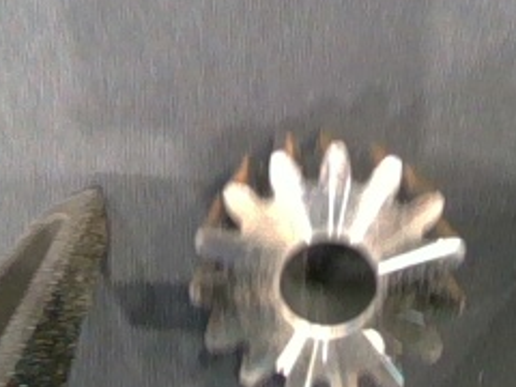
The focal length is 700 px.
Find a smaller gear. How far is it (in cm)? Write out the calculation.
Location: (323, 284)
Edge pixels: (199, 266), (453, 280)
Size in pixels = sqrt((453 - 199)^2 + (280 - 266)^2) = 254 px
Physical size: about 4.0 cm
Depth = focal length * physical size / size in pixels = 700 * 4.0 / 254 = 11.0 cm
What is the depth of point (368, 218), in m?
0.108
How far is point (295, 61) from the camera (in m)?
0.120
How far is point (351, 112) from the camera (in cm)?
12.3
